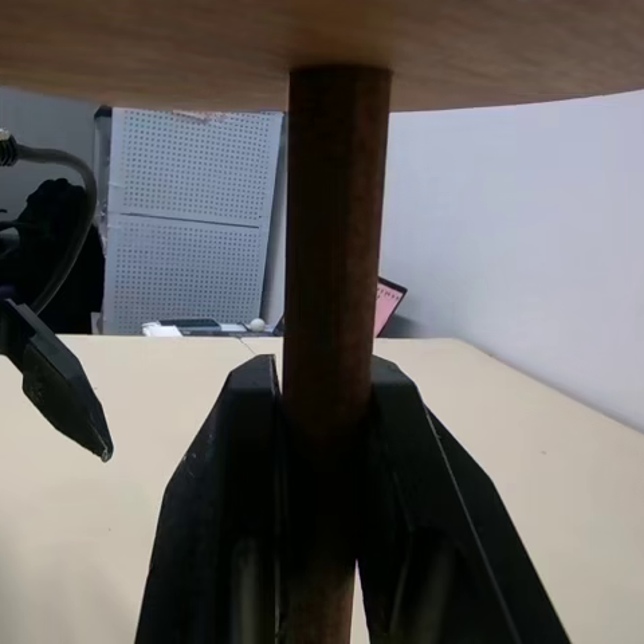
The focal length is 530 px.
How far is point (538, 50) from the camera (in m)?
0.063
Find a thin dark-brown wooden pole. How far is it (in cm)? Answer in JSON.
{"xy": [337, 103], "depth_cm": 6.7}
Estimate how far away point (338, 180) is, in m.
0.067
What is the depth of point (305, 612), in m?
0.076
